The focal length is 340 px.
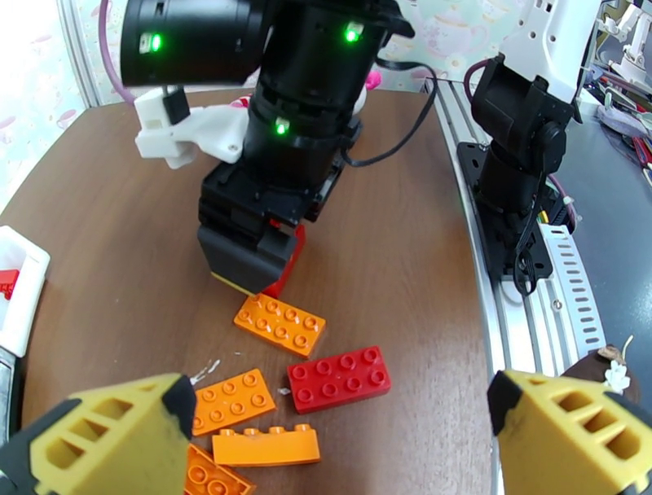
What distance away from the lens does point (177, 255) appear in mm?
299

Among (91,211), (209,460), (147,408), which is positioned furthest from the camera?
(91,211)

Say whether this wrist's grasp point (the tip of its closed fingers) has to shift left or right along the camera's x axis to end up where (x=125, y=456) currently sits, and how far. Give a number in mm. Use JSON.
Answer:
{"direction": "left", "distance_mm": 49}

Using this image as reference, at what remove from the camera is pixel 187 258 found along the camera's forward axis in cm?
29.7

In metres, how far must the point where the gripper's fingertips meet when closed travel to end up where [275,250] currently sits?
0.12

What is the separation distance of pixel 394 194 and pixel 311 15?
0.24 metres

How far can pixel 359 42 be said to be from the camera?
13.2cm

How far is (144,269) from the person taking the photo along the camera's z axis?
0.29 m

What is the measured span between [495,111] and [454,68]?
14.85 inches

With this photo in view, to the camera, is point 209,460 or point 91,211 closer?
point 209,460

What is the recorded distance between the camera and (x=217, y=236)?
7.86 inches

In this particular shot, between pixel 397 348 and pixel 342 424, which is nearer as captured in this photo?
pixel 342 424

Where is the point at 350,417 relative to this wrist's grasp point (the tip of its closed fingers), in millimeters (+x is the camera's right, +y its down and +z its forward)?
(10, 73, 118)

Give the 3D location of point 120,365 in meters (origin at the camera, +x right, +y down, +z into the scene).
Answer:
(-0.174, 0.106, 0.223)

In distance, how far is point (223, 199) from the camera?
18.3 cm

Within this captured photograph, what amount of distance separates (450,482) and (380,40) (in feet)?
0.86

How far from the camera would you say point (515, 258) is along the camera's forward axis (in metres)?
0.27

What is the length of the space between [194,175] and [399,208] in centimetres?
23.8

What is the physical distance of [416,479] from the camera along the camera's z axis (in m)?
0.17

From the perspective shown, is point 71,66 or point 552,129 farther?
point 71,66

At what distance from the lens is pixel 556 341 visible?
0.23 m

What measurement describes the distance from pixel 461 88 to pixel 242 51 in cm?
53.6

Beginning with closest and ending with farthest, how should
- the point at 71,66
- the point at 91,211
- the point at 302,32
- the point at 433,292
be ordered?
the point at 302,32 < the point at 433,292 < the point at 91,211 < the point at 71,66

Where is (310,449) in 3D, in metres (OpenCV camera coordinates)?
(-0.012, 0.122, 0.168)

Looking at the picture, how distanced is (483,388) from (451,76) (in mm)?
541

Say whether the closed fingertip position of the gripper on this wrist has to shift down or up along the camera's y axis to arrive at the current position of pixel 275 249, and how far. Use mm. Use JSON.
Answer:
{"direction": "up", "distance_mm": 41}

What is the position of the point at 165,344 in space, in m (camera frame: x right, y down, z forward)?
(-0.134, 0.086, 0.239)
